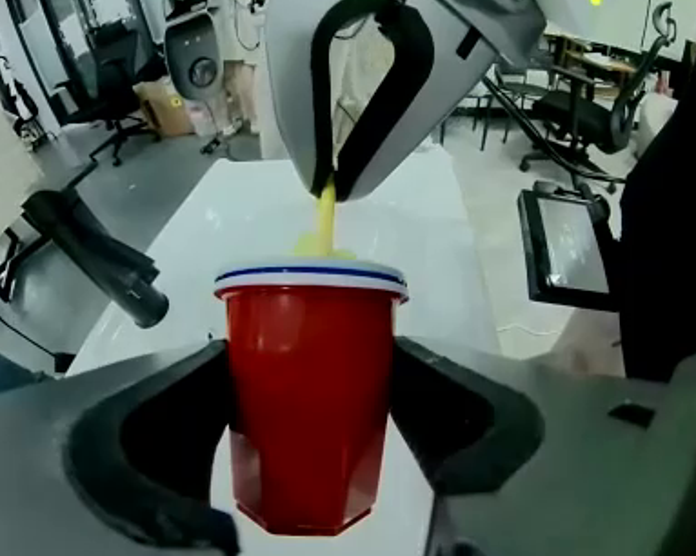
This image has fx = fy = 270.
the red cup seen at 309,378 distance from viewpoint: 0.076 m
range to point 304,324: 0.075 m
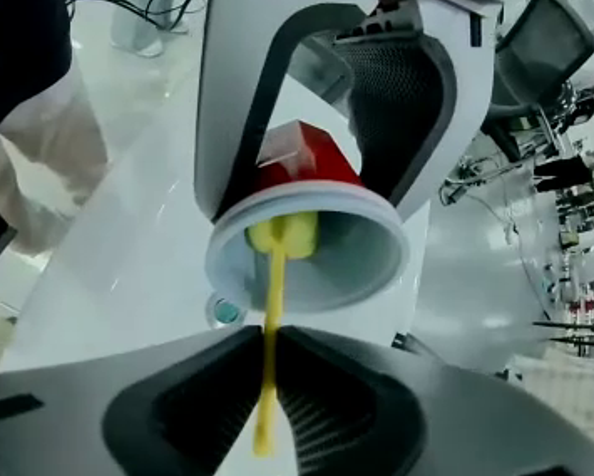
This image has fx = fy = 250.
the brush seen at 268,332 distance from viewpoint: 0.093 m
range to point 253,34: 0.077 m
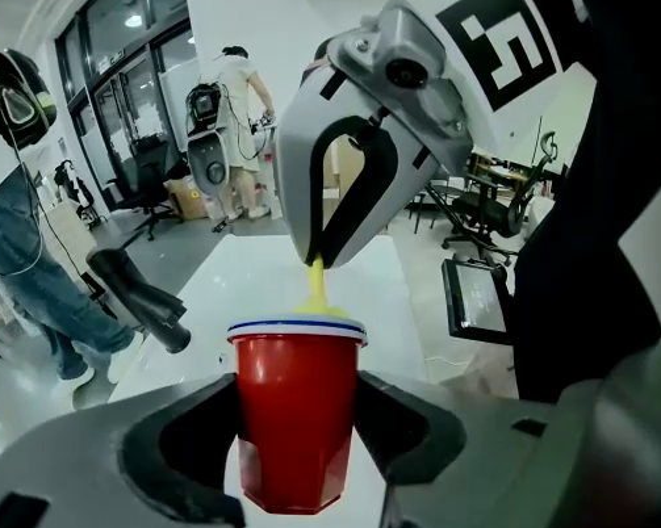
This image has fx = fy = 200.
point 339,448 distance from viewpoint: 0.066 m
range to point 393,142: 0.108 m
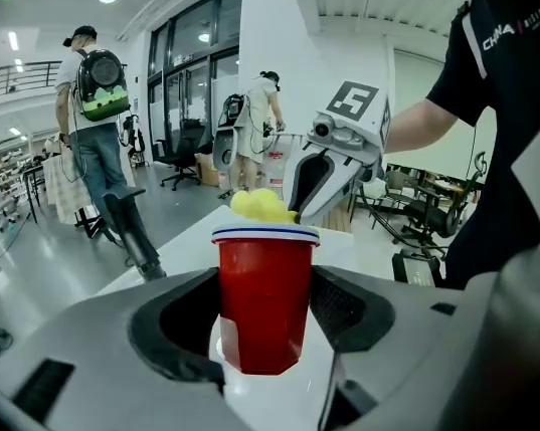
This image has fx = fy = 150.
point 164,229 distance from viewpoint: 1.190 m
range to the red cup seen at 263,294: 0.073 m
